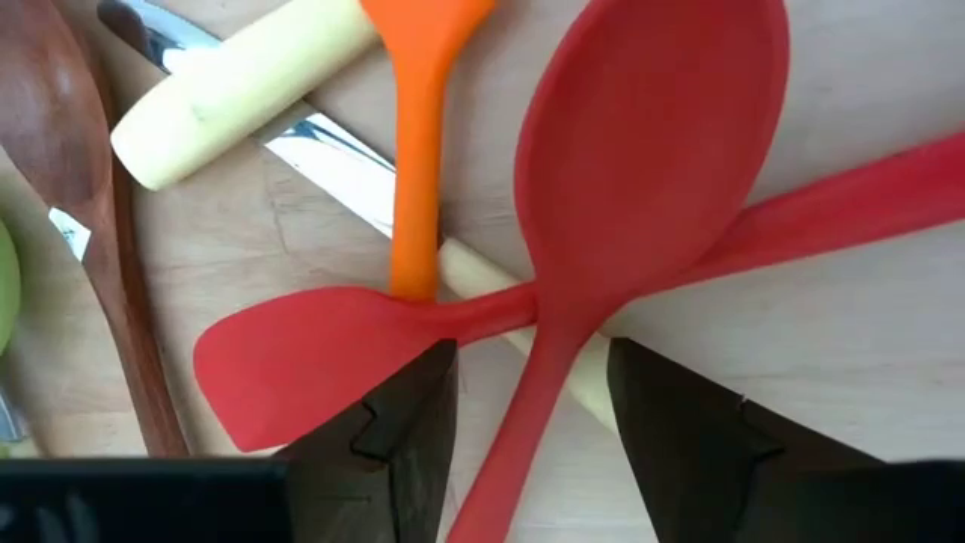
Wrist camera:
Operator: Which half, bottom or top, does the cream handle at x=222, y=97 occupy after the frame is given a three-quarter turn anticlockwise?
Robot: top
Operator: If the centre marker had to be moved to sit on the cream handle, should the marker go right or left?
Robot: left
